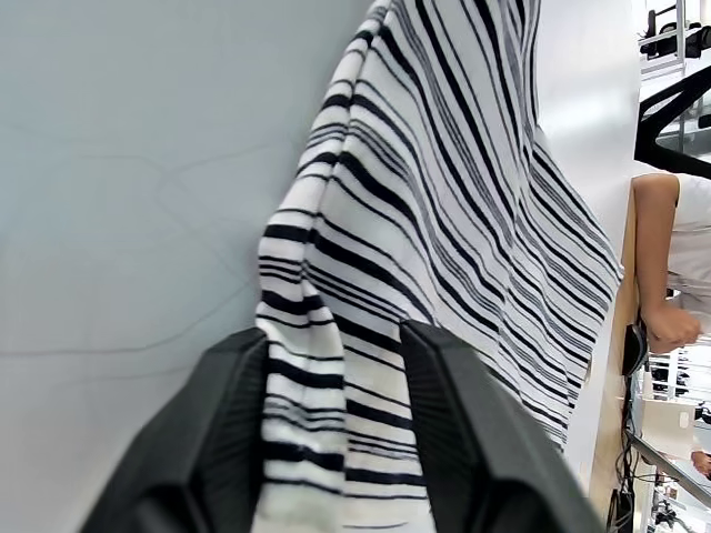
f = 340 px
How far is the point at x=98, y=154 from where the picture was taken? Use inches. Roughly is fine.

about 3 inches

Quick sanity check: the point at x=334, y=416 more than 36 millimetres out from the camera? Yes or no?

yes

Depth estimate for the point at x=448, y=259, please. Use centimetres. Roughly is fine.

about 14 centimetres

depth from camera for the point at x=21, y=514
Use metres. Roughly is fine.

about 0.07 metres

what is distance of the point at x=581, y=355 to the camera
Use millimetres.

about 260 millimetres

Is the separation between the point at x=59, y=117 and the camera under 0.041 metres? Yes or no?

no

